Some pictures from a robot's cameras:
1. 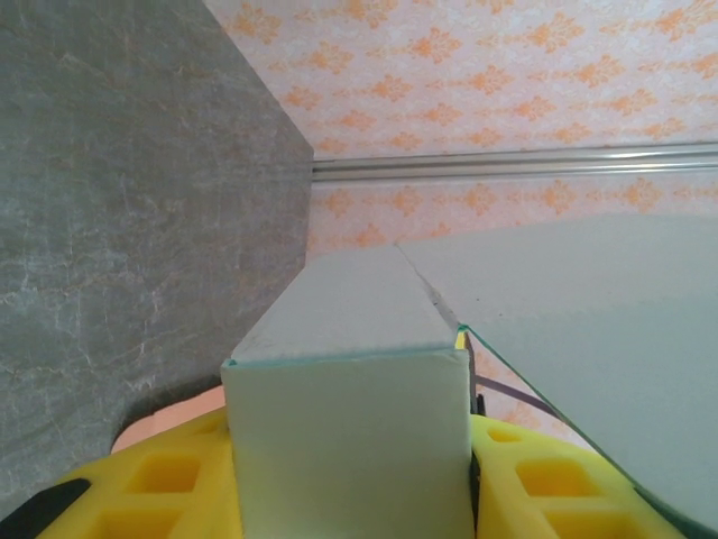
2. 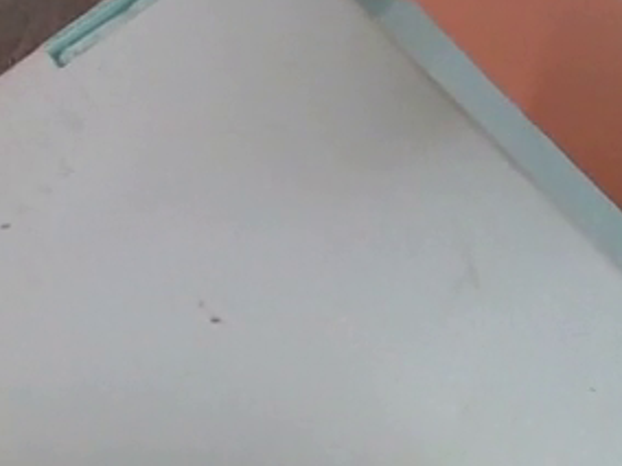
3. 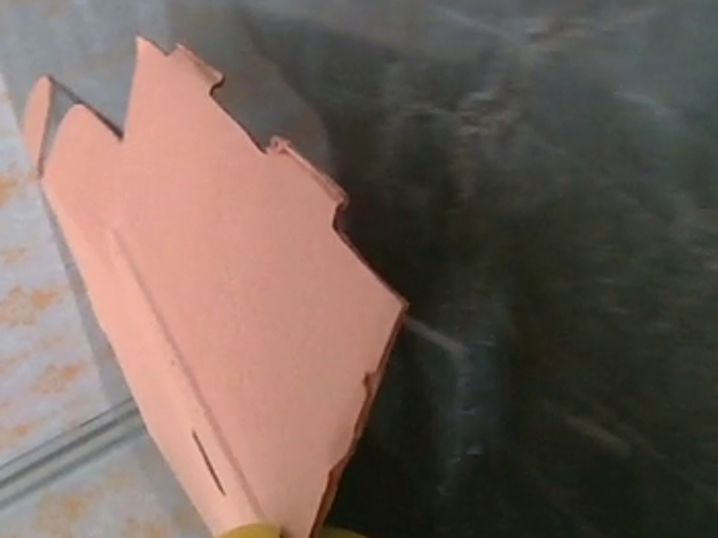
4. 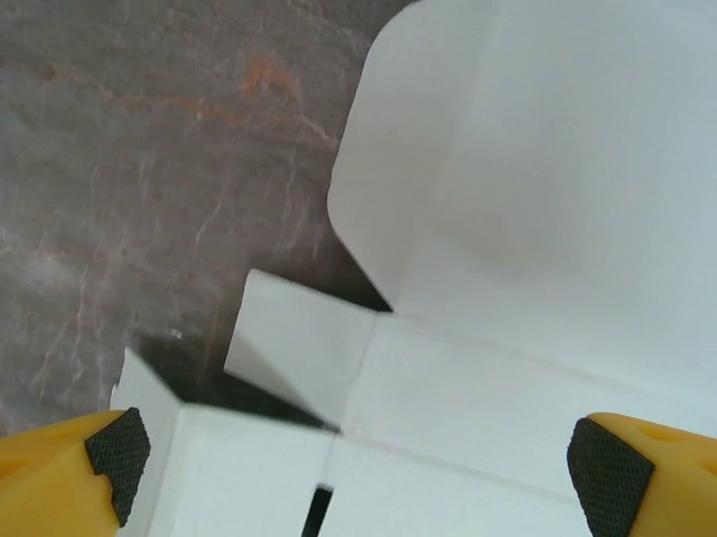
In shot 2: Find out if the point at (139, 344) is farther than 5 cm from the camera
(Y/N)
Y
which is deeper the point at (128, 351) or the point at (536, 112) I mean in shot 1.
point at (536, 112)
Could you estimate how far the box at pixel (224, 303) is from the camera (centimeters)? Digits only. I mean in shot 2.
11.8
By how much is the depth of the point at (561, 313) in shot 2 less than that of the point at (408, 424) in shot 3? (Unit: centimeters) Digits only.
2.3
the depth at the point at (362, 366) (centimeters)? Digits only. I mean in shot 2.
11.7
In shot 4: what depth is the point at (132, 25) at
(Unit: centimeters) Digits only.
13.9
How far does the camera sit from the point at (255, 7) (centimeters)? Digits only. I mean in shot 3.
12.3
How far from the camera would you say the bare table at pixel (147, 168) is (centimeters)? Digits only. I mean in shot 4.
14.6
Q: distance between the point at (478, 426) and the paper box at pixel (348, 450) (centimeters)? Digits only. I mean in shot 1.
2.6
